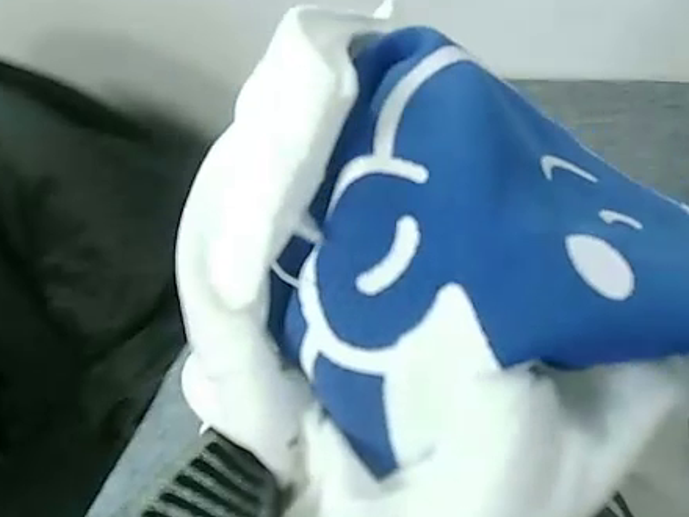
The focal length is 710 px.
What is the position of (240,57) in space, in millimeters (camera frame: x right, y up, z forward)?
(-99, 193, 691)

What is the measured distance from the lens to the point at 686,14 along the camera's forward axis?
0.451 meters

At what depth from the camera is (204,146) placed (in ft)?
2.795

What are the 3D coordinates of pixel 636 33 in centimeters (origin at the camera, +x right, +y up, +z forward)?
(20.2, 15.6, 47.8)

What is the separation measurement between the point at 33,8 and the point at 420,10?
45.8cm

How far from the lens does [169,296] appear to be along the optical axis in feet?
2.098

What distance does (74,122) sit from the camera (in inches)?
28.19

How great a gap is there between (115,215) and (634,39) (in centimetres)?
46.1

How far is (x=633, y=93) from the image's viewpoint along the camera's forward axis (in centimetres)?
50.5

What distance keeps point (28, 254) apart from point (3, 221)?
39 millimetres

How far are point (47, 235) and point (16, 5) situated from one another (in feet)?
0.935

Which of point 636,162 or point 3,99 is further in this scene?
point 3,99

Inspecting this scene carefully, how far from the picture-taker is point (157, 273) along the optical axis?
0.647 metres

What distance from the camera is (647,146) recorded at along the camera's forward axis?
1.554 ft

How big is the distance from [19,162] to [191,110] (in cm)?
19.4

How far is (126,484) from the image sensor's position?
0.503 metres

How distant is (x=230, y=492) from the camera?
9.9cm

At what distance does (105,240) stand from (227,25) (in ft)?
0.739

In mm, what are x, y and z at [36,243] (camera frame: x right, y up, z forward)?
(-285, 14, 685)

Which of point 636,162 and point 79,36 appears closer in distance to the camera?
point 636,162

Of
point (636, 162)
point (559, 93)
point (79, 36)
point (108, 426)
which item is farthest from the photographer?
point (79, 36)

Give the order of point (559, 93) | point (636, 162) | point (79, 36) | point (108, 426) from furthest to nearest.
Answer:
point (79, 36), point (108, 426), point (559, 93), point (636, 162)

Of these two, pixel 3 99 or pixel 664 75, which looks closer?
pixel 664 75
